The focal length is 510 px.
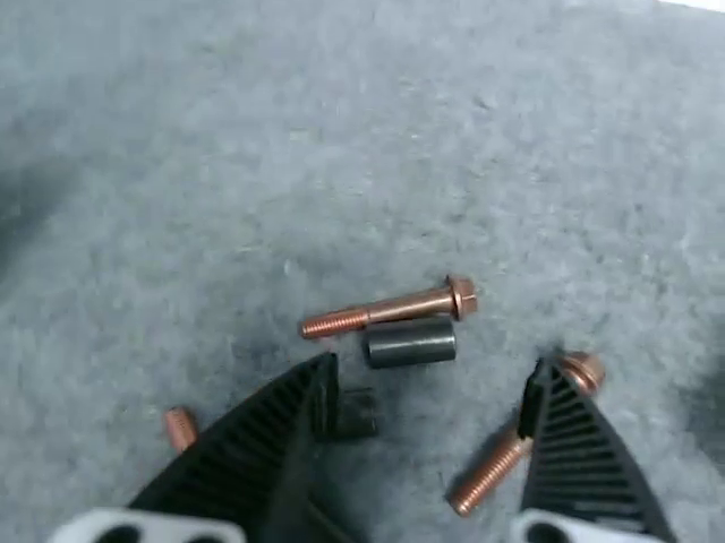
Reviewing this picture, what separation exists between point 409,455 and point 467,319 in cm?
6.1

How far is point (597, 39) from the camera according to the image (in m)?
0.332

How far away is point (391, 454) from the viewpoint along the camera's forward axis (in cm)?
18.2

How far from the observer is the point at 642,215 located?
24.2cm

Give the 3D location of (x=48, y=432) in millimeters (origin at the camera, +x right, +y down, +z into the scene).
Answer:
(-122, 60, 191)

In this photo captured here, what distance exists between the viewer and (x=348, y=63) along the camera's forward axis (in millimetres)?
328

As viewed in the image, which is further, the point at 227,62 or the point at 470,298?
the point at 227,62

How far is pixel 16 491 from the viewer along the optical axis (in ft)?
0.585

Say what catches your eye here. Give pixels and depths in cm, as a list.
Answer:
- dark sleeve [410,343]: 19.3 cm

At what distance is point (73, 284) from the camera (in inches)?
9.08

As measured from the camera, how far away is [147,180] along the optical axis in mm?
269

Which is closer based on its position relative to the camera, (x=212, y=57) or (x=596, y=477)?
(x=596, y=477)

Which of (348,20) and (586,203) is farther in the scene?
(348,20)

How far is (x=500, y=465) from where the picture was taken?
17.2cm

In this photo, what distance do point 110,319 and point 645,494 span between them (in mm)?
208

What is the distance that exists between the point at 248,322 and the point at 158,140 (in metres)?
0.138

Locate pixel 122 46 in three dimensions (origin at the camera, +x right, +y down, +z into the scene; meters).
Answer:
(-0.174, -0.154, 0.352)

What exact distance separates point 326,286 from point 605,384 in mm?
118
